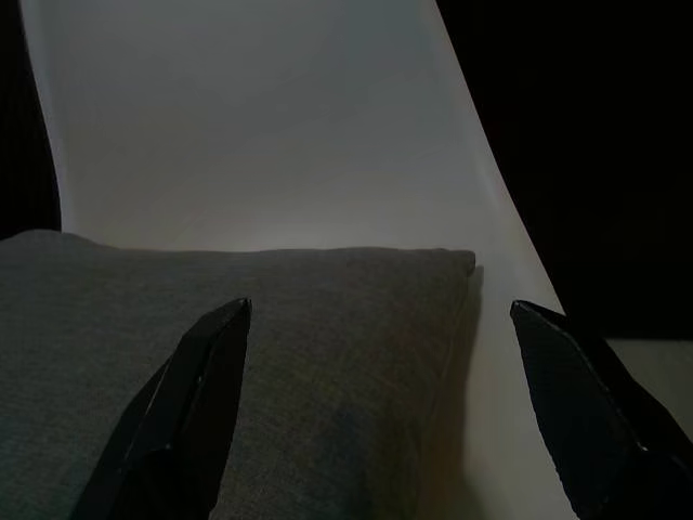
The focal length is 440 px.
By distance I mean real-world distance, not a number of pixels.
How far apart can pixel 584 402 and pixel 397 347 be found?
138 millimetres

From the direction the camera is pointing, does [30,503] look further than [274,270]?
No

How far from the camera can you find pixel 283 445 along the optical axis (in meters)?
0.169

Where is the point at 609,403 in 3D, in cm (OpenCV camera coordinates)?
(4.4, 2.5, 7.3)

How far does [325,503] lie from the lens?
0.160m

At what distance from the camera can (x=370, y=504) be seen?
0.545ft

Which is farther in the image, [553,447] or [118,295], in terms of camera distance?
[118,295]

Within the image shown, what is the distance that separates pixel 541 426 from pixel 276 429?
10.8 cm

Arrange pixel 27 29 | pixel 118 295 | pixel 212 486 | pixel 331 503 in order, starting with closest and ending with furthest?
1. pixel 212 486
2. pixel 331 503
3. pixel 118 295
4. pixel 27 29

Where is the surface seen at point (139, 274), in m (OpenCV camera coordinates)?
(-0.130, 0.012, 0.274)

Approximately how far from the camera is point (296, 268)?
0.864 ft

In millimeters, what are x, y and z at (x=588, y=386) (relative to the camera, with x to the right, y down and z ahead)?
(44, 24, 79)

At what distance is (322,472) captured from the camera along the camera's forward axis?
0.166 meters

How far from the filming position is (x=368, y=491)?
168mm

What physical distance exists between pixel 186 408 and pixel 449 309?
0.681 feet

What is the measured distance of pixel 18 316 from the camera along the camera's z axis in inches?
10.06

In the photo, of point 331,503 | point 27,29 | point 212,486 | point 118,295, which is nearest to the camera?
point 212,486

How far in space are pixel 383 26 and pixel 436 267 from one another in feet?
0.684

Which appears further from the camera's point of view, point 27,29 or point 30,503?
point 27,29

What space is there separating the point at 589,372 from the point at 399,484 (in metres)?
0.125

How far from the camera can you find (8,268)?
31.2 cm

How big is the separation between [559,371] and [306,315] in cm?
14.4

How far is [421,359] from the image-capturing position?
8.75 inches
